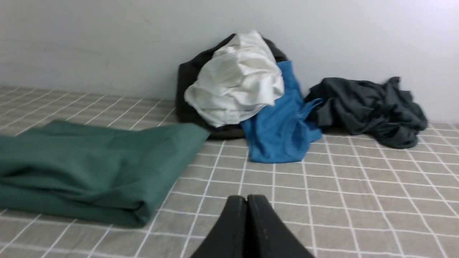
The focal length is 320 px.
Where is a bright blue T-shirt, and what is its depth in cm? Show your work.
Location: (279, 133)
Opposite edges: (264, 107), (318, 139)
Size in the image = sqrt((318 - 264)**2 + (139 - 107)**2) = 63 px
True size ~ 12.4 cm
Distance from the camera = focal length * true size / size in the image = 320 * 12.4 / 63 = 63.0 cm
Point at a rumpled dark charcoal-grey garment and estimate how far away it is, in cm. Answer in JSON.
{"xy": [369, 108], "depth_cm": 67.4}
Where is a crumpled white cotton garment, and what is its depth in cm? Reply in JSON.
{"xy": [236, 86], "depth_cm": 63.7}
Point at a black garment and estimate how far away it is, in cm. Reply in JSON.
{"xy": [186, 107], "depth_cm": 67.7}
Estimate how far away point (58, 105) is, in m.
0.75
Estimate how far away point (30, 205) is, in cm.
40.8
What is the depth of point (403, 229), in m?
0.42
